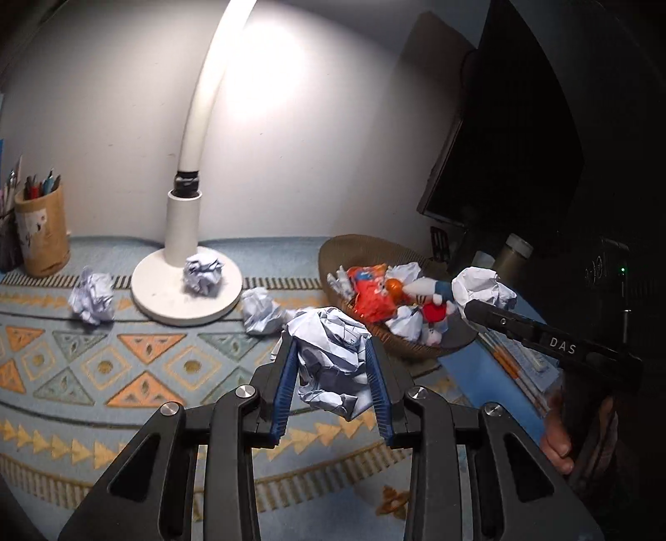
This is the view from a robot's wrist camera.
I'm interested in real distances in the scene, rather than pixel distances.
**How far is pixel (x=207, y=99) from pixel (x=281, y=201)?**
219 mm

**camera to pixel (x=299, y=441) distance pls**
200 mm

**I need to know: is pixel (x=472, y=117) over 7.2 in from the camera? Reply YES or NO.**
YES

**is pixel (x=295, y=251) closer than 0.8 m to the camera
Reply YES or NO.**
YES

